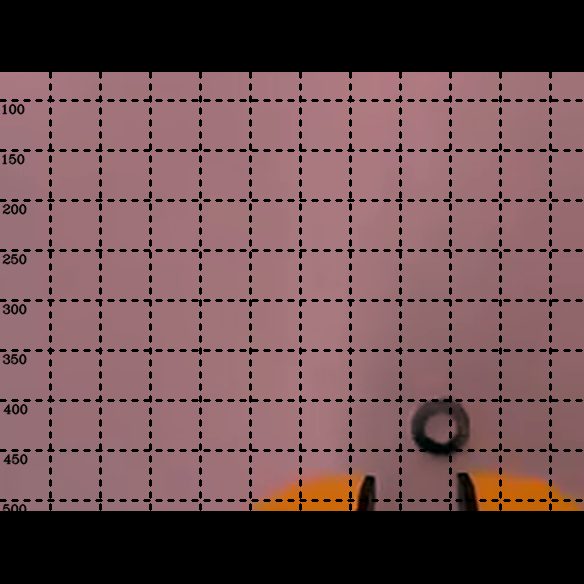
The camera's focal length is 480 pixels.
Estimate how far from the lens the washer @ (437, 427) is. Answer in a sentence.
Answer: The depth is 5.8 in.
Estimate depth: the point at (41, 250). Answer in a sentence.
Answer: I'd say 8.6 in.
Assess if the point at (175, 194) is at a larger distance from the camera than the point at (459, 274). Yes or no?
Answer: yes
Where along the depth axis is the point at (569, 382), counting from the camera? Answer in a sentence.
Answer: The camera is 5.3 in from the point at (569, 382).
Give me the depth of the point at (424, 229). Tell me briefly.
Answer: Close to 6.3 in.
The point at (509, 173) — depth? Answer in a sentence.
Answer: That's 6.1 in.
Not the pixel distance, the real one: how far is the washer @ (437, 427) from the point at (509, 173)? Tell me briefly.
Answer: Roughly 3.7 in in a straight line.
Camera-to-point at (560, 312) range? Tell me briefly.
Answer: Somewhere near 5.5 in.
